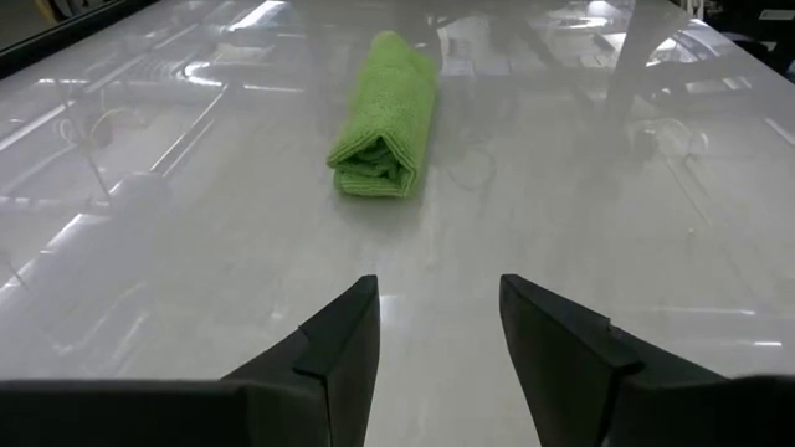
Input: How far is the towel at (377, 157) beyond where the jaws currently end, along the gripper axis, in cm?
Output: 14.7 cm
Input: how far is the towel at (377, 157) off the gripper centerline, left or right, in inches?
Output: Left by 1.0 in
